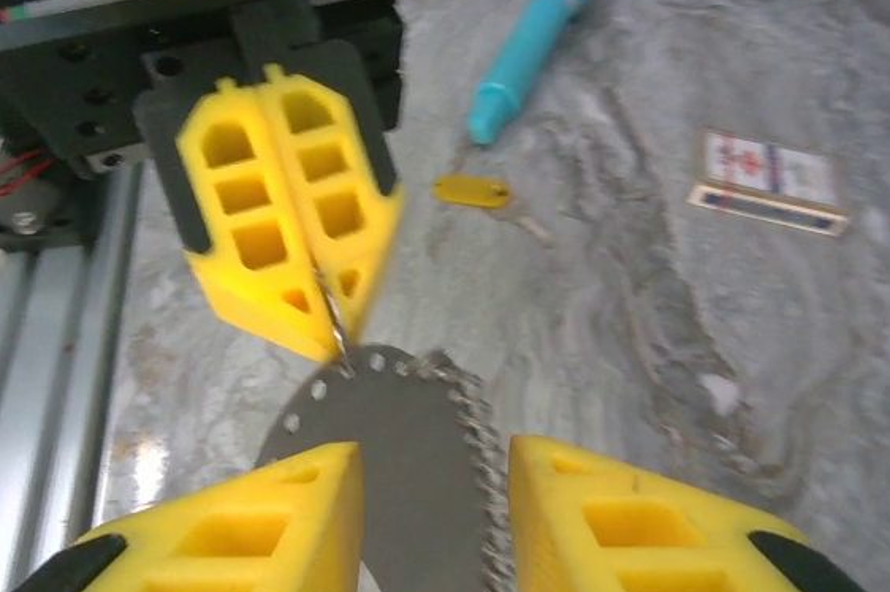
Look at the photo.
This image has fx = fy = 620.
Looking at this frame, how far are the fingertips from the thin metal plate at pixel (360, 407)? Answer in cm. Say it as you would aloud.
Five centimetres.
